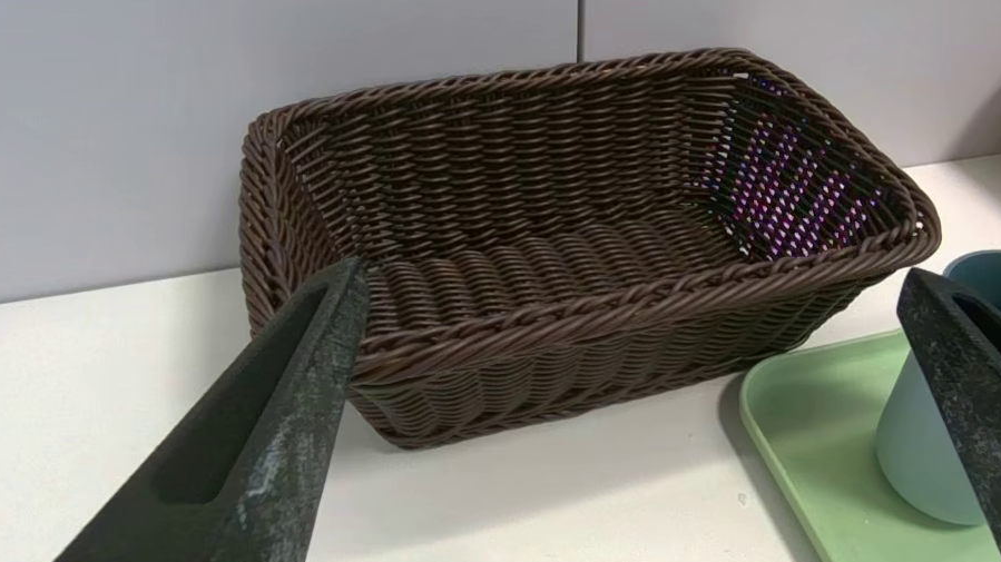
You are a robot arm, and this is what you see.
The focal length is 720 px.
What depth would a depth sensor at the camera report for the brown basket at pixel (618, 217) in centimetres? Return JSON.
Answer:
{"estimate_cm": 46.0}
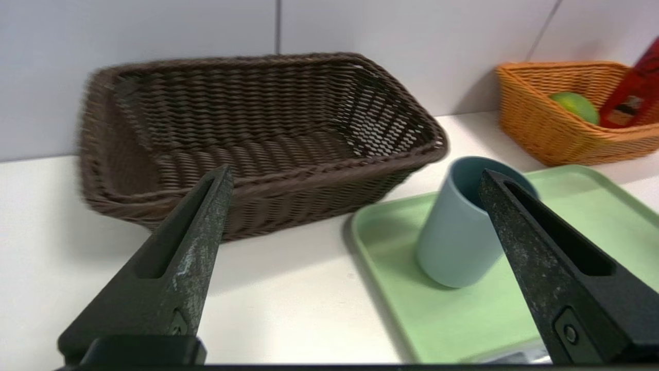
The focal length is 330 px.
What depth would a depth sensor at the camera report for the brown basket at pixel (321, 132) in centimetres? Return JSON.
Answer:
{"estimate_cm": 44.0}
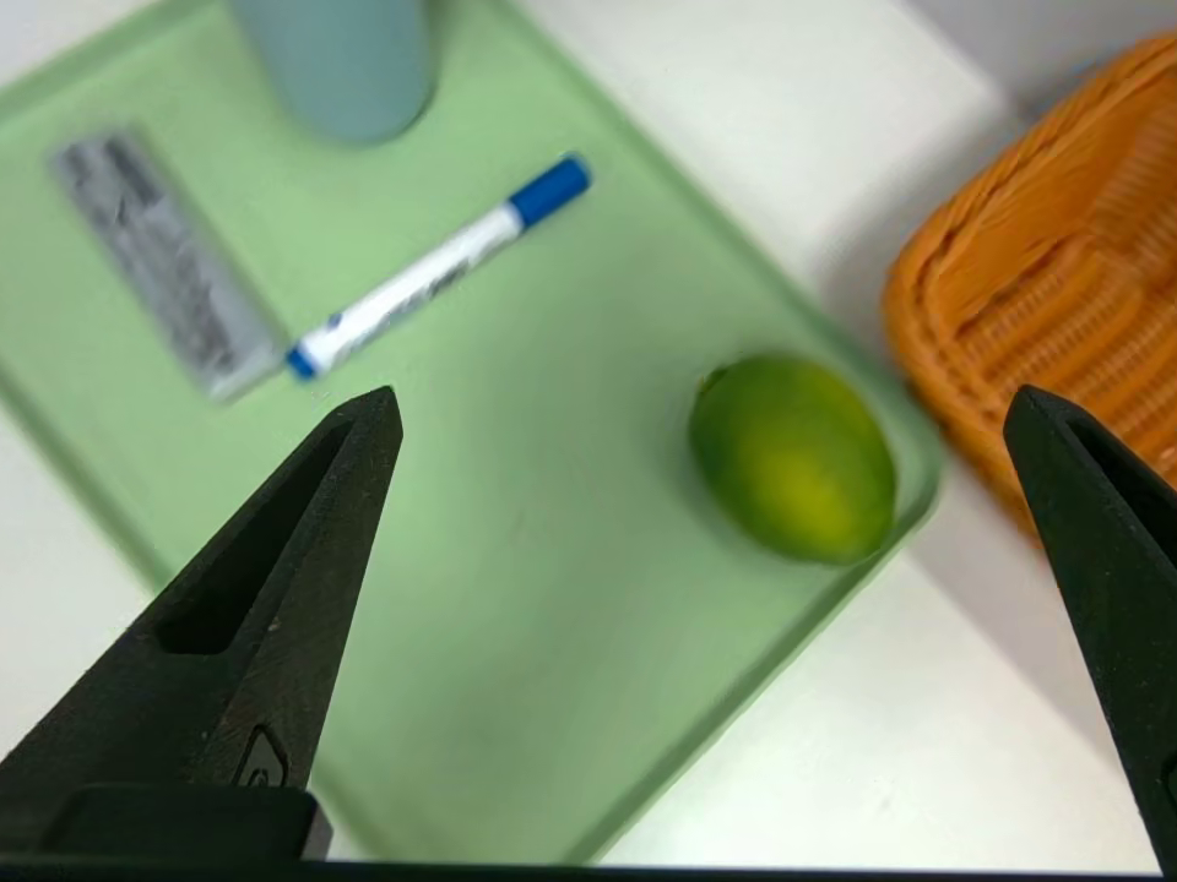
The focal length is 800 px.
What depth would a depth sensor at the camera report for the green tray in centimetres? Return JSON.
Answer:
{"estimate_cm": 30.2}
